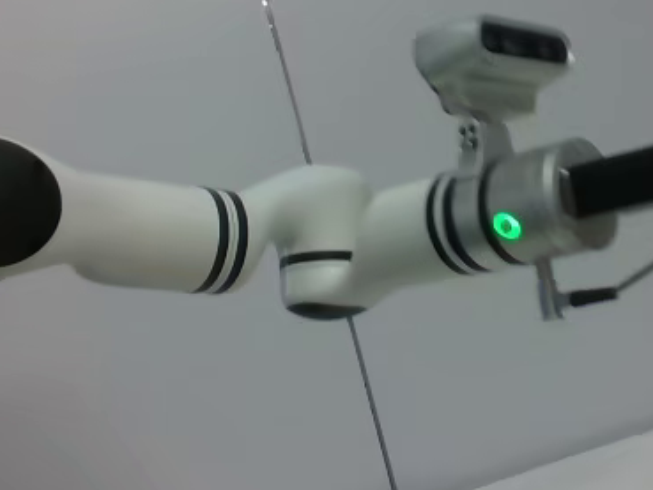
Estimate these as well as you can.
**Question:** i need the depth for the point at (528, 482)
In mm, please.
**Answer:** approx. 929mm

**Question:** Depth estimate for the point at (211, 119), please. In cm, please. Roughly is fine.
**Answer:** approx. 91cm

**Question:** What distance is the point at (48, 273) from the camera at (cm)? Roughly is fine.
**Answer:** approx. 90cm

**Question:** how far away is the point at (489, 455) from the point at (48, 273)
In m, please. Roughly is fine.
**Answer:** approx. 0.41m

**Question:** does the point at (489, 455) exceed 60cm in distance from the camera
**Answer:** yes

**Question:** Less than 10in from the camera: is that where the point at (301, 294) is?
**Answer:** no

